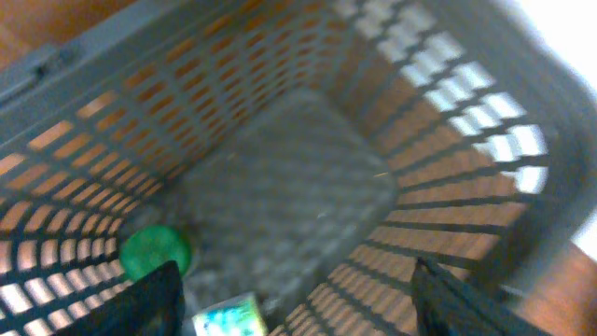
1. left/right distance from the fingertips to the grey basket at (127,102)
13.0 centimetres to the left
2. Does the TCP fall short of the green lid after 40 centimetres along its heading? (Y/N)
N
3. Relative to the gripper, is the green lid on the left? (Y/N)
Y
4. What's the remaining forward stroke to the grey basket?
15.6 centimetres
